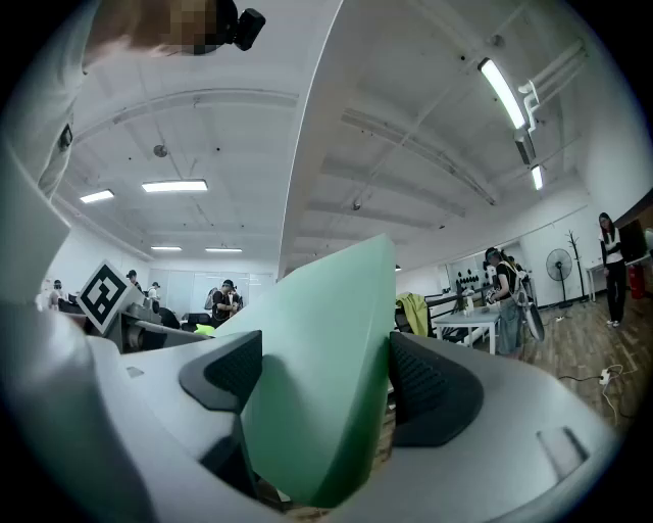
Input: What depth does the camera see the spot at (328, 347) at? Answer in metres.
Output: ~0.1 metres
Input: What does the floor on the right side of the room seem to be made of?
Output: It seems to be made of wood or wood-look planks.
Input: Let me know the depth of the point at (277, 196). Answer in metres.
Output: ~3.5 metres
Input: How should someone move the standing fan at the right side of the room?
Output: Hold it by its pole
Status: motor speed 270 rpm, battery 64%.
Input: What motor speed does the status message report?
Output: The reported motor speed is 270 rpm.
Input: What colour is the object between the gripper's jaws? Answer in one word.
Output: Green
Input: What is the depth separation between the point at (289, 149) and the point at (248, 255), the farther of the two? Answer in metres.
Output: ~3.1 metres
